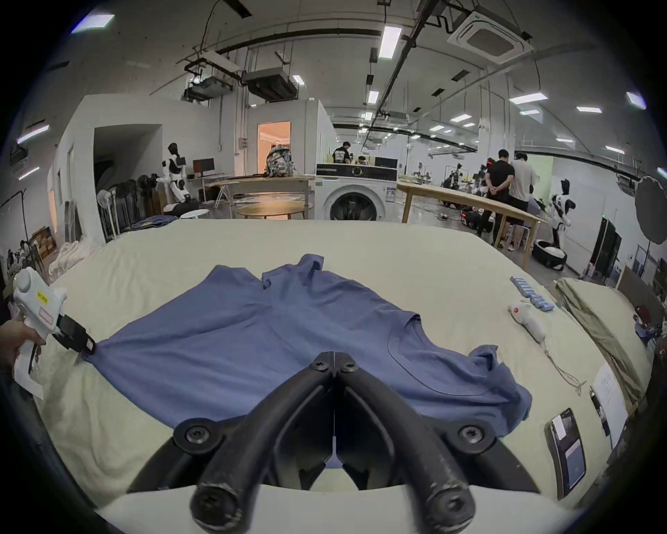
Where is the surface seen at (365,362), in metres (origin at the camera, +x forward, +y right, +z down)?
(0.264, 0.046, 0.139)

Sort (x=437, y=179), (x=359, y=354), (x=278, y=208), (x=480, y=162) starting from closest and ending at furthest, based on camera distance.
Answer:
(x=359, y=354), (x=278, y=208), (x=480, y=162), (x=437, y=179)

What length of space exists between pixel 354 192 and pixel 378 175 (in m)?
0.210

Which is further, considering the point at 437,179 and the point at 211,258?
the point at 437,179

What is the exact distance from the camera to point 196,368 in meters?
0.226

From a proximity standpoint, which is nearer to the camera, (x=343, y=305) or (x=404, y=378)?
(x=404, y=378)

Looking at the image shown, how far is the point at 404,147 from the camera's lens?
22.488 ft

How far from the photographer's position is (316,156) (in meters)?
5.582

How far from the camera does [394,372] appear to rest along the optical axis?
244 millimetres

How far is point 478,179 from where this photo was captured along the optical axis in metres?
3.680

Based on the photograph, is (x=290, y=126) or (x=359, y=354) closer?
(x=359, y=354)

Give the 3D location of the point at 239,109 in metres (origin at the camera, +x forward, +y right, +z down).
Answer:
(4.361, -2.882, -4.856)

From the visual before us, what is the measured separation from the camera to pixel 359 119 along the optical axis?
6.941 m

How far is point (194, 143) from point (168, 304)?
6130 millimetres

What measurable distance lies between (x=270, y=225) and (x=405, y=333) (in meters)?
0.751

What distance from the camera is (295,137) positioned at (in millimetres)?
5261

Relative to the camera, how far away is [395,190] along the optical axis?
130.8cm

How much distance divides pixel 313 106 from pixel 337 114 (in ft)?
9.267

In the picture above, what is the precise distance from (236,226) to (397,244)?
698 millimetres

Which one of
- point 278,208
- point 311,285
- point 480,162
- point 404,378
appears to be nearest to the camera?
point 404,378

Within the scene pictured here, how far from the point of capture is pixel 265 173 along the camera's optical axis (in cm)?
159.3

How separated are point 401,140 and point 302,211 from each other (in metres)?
7.546

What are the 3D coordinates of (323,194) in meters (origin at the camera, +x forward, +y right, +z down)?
(1.363, -0.068, -0.522)
